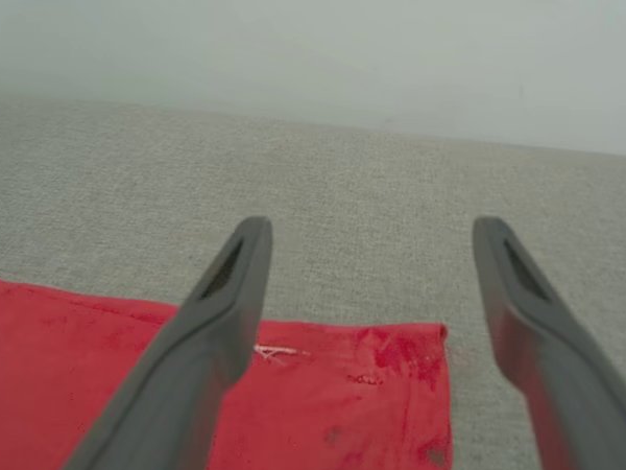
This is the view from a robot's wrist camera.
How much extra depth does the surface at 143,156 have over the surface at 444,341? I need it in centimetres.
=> Around 12.5 centimeters
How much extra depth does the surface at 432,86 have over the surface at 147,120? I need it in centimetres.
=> Around 15.1 centimeters
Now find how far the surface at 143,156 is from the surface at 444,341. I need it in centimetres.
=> Around 23.8 centimeters
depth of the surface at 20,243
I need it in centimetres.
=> Around 28.2 centimeters
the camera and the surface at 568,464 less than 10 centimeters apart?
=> Yes
